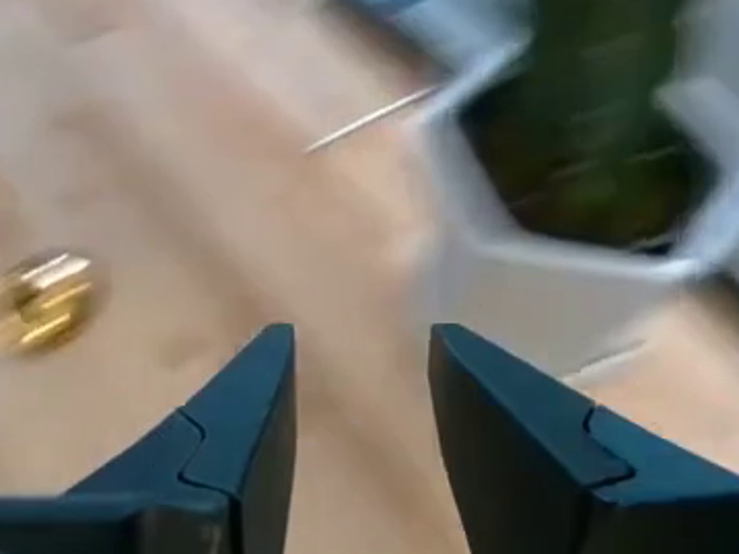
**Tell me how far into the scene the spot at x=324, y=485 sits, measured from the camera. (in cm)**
34.2 cm

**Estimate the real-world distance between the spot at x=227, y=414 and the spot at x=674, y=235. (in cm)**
24.6 cm

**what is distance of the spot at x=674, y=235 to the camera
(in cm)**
27.5 cm

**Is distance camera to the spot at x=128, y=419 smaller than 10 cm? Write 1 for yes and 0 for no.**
0

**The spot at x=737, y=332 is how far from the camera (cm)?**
40.2 cm

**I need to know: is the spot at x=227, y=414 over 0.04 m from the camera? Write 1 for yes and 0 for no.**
1

